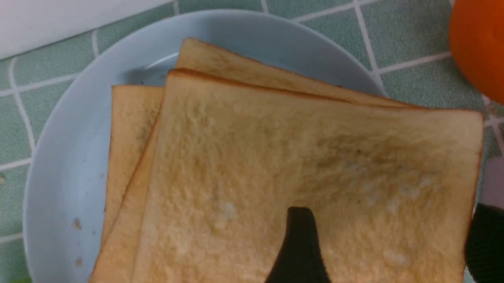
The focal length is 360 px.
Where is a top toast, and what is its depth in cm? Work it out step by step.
Location: (275, 149)
Endpoints: (152, 174), (469, 220)
Size in pixels = √((469 − 152)² + (220 − 174)²) = 320 px
Physical size ≈ 11.8 cm
Depth = focal length × physical size ÷ size in pixels = 360 × 11.8 ÷ 320 = 13.3 cm
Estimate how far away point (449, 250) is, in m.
0.118
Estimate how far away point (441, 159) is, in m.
0.125
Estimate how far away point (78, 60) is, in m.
0.225
